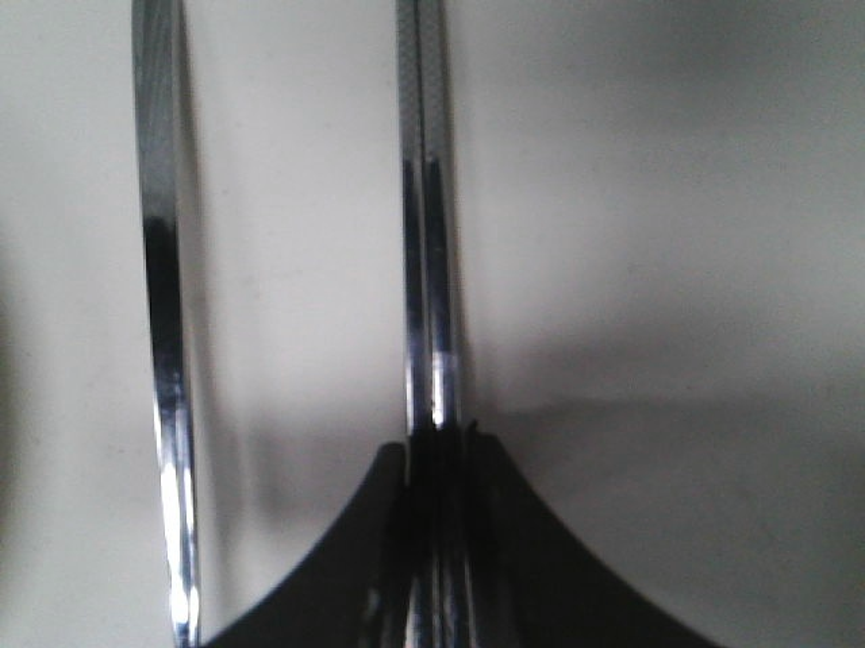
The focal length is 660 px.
For alignment with the fork handle located at column 164, row 338, the direction of travel is left.
Centering the tool tip on the chopsticks located at column 426, row 242 calls for a sideways translation of 0.4 centimetres left.
From the hand camera's perspective, the fork handle located at column 164, row 338 is offset from the gripper centerline by 1.8 centimetres up.
